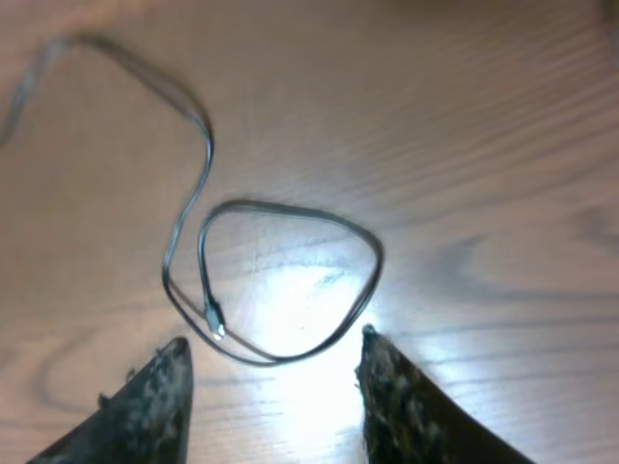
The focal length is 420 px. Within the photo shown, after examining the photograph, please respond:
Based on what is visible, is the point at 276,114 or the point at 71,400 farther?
the point at 71,400

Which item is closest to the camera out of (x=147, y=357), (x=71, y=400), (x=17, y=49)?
(x=17, y=49)

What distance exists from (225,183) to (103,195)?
88mm

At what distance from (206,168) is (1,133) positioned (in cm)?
15.2

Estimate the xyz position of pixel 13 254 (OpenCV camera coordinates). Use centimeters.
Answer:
(-22.4, 1.7, 29.4)

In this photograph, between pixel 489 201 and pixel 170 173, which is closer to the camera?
pixel 489 201

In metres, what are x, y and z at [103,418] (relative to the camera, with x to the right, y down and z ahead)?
(-0.031, 0.028, 0.061)

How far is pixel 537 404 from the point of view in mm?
263

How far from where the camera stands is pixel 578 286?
0.24 meters

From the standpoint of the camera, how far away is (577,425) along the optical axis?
10.35 inches

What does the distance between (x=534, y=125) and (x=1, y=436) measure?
0.48 metres

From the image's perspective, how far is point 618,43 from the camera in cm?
20.7

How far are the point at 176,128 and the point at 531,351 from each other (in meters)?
0.25

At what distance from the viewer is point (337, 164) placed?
24.1cm

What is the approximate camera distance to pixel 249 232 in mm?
261

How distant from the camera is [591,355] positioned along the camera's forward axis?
0.820 ft

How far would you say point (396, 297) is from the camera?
25.8 centimetres

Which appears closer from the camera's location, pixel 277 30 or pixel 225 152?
pixel 277 30

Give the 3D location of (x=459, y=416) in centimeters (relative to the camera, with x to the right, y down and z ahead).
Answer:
(2.2, 2.8, 6.5)

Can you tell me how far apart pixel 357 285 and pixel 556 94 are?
0.467 ft

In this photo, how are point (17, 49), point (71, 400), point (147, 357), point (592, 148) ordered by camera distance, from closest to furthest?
point (592, 148)
point (17, 49)
point (147, 357)
point (71, 400)

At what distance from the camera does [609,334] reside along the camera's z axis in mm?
245

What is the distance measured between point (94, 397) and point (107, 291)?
0.325 feet
